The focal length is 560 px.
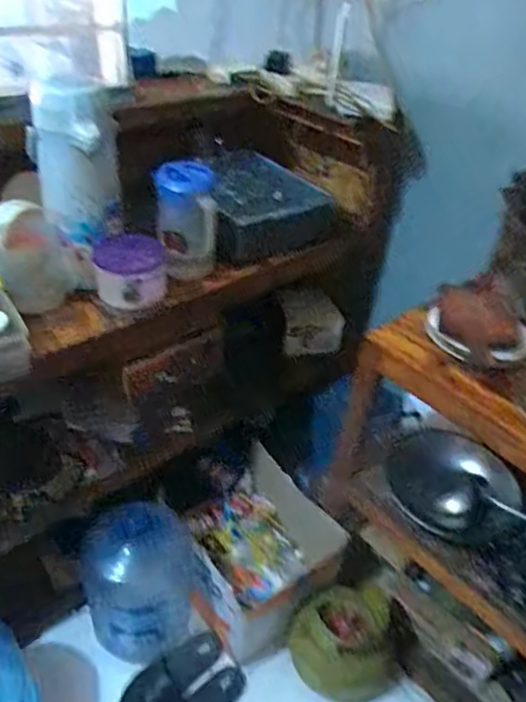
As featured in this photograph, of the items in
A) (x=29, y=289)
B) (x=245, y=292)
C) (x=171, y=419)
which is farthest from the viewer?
(x=171, y=419)

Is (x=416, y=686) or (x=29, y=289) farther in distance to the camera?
(x=416, y=686)

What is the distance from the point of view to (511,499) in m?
1.279

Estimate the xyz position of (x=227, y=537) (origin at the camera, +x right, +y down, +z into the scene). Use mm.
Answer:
(-107, 555, 1654)

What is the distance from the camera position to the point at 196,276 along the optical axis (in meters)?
1.241

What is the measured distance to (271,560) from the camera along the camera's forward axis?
1616 millimetres

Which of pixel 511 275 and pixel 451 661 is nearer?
pixel 511 275

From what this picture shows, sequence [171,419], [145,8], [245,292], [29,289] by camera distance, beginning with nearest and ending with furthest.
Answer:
[29,289] < [245,292] < [171,419] < [145,8]

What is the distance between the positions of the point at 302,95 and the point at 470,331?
0.655m

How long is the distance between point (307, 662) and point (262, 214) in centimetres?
113.4

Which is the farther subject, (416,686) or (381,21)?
(381,21)

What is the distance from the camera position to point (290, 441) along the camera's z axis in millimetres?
1656

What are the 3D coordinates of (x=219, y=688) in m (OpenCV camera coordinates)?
(-0.113, 0.868, 1.421)

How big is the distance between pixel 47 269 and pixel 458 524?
104.1cm

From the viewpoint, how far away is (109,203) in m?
1.098

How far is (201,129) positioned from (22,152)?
22.33 inches

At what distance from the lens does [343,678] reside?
139.7 cm

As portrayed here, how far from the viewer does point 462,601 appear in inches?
53.94

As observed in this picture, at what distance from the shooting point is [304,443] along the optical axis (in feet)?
5.383

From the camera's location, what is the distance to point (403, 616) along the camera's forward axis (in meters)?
1.404

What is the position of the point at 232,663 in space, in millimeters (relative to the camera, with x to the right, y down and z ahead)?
(-80, 813, 1436)

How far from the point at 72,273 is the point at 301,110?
0.675 meters

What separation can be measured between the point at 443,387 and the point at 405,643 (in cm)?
73.2
